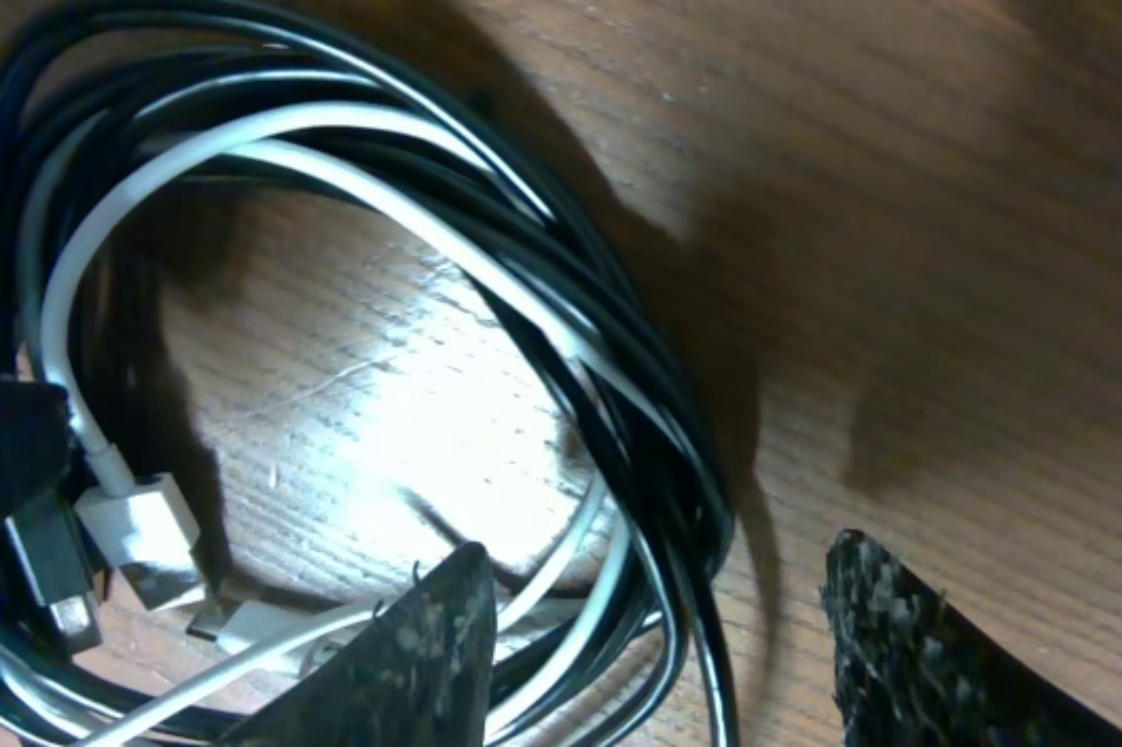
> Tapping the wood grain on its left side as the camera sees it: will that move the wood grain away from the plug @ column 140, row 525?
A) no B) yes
B
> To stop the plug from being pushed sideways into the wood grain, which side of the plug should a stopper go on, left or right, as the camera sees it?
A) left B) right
B
